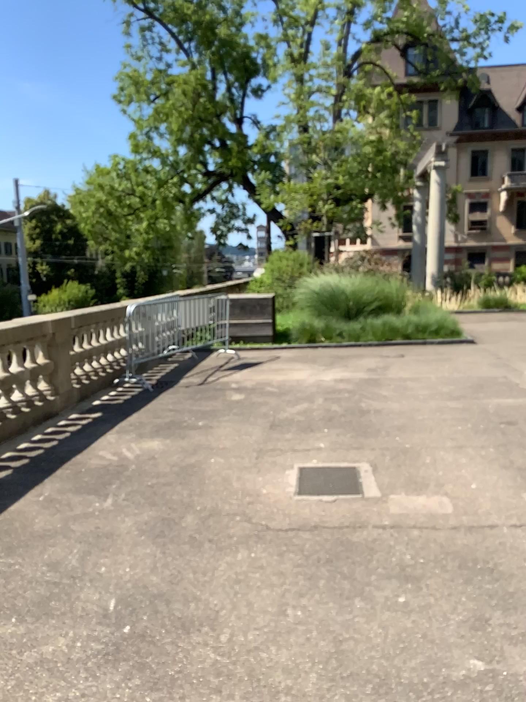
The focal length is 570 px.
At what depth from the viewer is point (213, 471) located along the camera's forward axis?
4.25 m

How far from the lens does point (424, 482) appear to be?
376 cm

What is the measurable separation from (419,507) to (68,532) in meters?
2.09

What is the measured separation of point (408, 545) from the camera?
118 inches

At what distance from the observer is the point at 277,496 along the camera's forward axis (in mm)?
3744

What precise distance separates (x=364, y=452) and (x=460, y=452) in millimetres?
700

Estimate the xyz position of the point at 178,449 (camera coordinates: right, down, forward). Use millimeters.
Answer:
(-702, 891, 4809)

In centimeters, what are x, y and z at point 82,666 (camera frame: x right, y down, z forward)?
(-70, 125, 222)

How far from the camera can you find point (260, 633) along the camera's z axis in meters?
2.36

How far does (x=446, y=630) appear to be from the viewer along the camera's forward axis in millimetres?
2305

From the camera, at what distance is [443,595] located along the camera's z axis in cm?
255

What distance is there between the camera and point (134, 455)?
4742mm

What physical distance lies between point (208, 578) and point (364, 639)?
2.78 feet

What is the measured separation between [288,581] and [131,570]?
2.65 feet

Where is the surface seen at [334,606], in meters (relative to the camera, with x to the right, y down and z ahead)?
(0.32, 1.15, 2.52)

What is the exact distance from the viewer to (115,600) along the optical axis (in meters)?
2.66
